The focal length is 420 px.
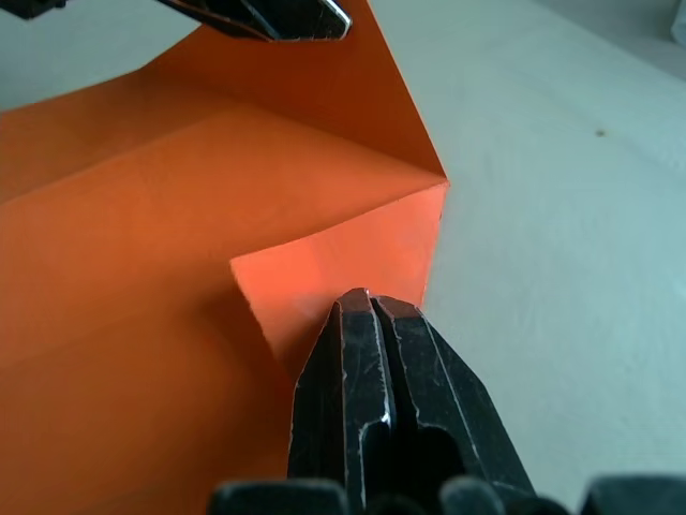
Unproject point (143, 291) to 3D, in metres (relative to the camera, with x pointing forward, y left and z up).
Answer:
(0.106, 0.051, -0.009)

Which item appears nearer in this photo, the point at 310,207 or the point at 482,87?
the point at 310,207

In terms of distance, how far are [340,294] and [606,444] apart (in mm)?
75

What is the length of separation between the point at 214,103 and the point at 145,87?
0.031 meters

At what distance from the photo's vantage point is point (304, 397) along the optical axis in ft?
0.210

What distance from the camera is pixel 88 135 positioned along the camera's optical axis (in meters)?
0.137

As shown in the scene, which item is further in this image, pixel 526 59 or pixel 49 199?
pixel 526 59

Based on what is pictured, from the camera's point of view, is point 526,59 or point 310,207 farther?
point 526,59

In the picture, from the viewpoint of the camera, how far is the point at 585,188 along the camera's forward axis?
14.5 centimetres

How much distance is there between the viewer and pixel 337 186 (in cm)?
12.6

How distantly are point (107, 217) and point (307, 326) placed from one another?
0.228ft

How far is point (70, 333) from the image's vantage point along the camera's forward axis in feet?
0.331

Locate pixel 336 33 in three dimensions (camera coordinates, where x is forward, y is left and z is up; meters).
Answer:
(0.107, 0.002, 0.056)

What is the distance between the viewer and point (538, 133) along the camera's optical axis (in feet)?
0.521

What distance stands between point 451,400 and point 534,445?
54mm

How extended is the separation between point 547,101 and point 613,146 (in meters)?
0.031

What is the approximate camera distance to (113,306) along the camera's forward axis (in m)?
0.104

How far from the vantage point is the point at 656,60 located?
18.7cm

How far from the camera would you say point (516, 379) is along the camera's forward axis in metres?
0.109

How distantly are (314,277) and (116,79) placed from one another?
11.9 cm

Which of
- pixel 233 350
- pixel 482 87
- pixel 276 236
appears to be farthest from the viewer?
pixel 482 87

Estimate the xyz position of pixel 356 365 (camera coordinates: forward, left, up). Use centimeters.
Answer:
(6.6, -0.2, -1.7)

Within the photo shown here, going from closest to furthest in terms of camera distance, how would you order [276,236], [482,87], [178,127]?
[276,236] < [178,127] < [482,87]
